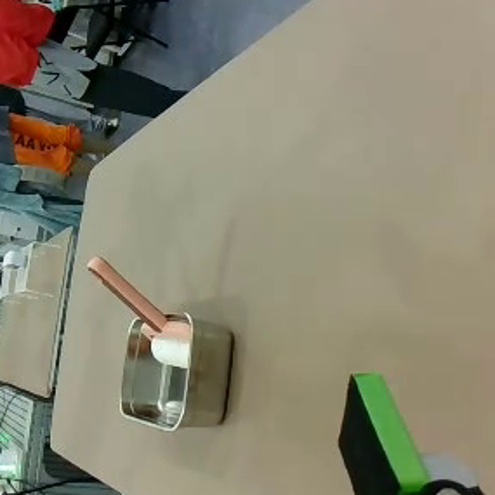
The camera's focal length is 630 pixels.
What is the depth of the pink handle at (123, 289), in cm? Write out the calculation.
Actual size ≈ 10.6 cm
Edges: (90, 259), (162, 325)
Size in pixels = √((162 − 90)² + (325 − 259)²) = 98 px
Distance = focal length × actual size / size in pixels = 630 × 10.6 / 98 = 68.1 cm
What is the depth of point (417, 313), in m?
0.440
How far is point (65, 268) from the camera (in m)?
2.146
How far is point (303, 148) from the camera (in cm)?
62.6
